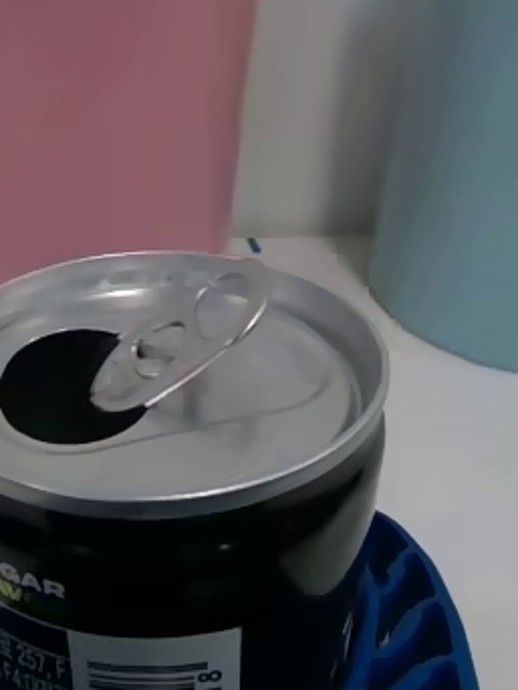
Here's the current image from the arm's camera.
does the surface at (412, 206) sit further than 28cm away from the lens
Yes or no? Yes.
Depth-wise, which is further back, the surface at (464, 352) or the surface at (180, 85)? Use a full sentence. Seen from the camera, of the surface at (464, 352) and the surface at (180, 85) the further one is the surface at (464, 352).
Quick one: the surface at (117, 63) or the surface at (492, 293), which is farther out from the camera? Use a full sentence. Between the surface at (492, 293) and the surface at (117, 63), the greater distance from the camera belongs to the surface at (492, 293).
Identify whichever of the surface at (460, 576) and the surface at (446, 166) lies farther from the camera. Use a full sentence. Between the surface at (460, 576) and the surface at (446, 166), the greater distance from the camera belongs to the surface at (446, 166).
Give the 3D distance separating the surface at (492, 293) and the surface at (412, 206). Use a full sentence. Going straight from the surface at (492, 293) to the surface at (412, 206) covers 6.0cm.
